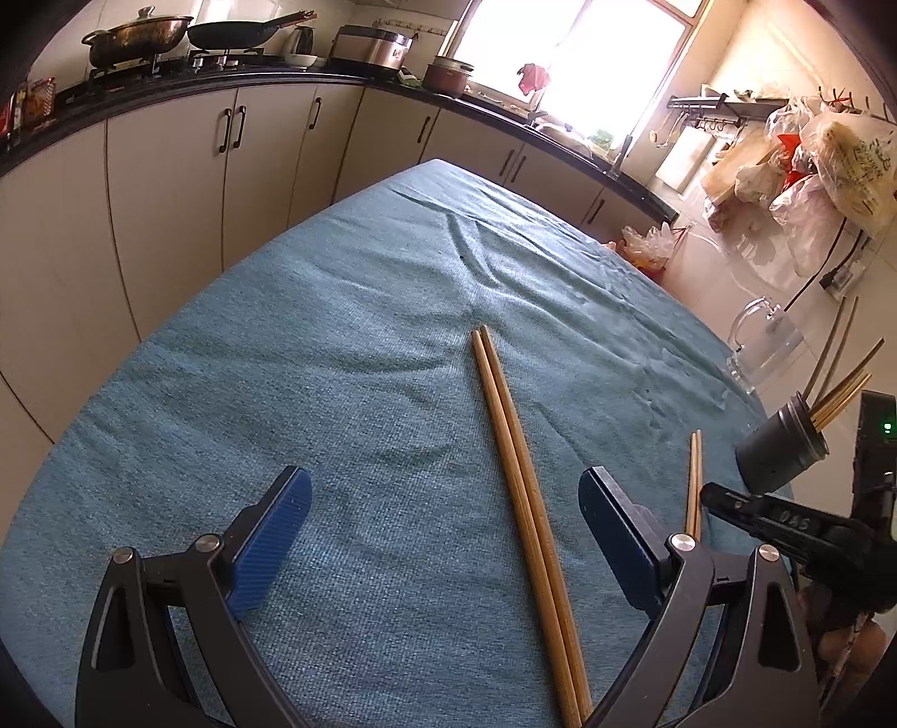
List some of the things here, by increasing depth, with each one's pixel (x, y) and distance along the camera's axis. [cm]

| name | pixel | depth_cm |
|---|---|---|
| wooden chopstick | [553, 635] | 10.3 |
| clear plastic bag | [657, 246] | 103.2 |
| white cutting board | [687, 155] | 105.3 |

